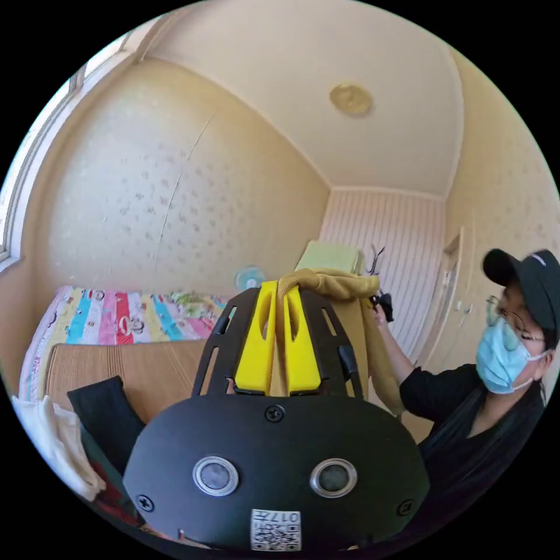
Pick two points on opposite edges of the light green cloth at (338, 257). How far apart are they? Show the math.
True size ≈ 116.6 cm
Opposite edges: (302, 255), (363, 259)
Size in pixels = sqrt((363 - 302)^2 + (259 - 255)^2) = 61 px
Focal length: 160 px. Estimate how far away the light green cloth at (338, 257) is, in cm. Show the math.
Distance = focal length * true size / size in pixels = 160 * 116.6 / 61 = 305.8 cm
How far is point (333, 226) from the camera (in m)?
3.304
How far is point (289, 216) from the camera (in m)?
2.702
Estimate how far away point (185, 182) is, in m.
1.409
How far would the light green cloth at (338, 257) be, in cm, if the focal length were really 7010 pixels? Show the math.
Distance = focal length * true size / size in pixels = 7010 * 116.6 / 61 = 13399.4 cm
